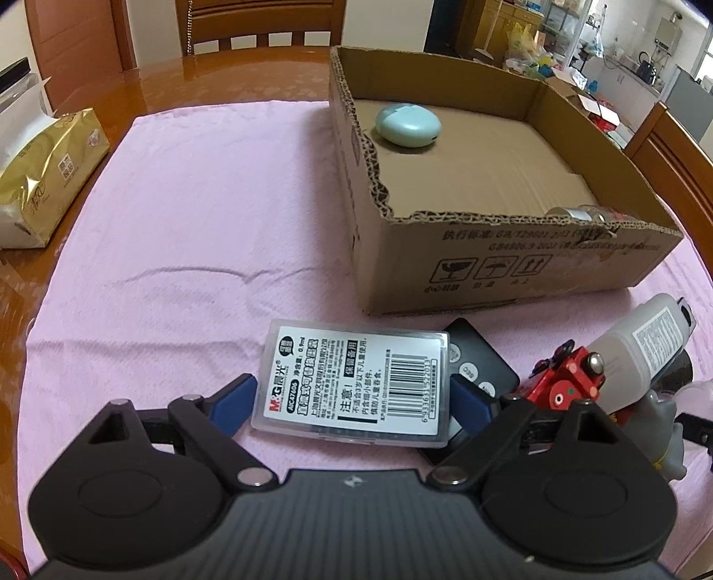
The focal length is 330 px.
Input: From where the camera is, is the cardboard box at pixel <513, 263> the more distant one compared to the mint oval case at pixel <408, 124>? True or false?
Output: False.
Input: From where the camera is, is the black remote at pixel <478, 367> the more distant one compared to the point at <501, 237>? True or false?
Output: True.
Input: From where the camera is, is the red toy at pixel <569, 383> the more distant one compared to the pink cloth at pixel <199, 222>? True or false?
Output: False.
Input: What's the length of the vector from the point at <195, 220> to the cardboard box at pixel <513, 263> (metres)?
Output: Around 0.198 m.
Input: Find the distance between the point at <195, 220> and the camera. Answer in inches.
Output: 8.1 in or so.
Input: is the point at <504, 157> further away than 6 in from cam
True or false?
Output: True.
